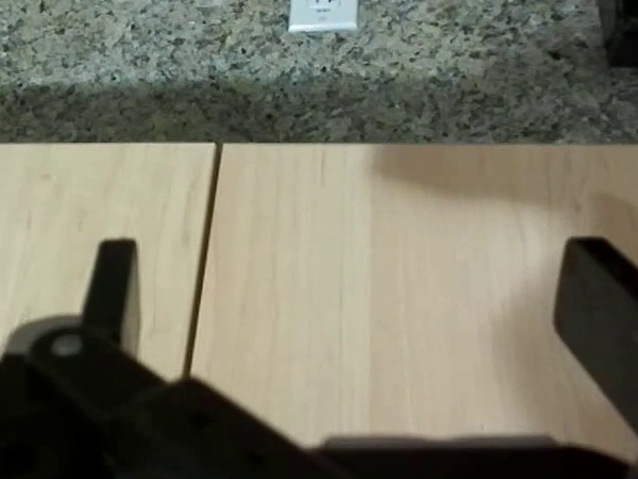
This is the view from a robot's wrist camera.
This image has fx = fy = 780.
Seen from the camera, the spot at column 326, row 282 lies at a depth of 0.350 metres.
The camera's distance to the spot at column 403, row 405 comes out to 0.323 metres.
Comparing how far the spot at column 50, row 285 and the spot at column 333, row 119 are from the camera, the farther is the spot at column 333, row 119.
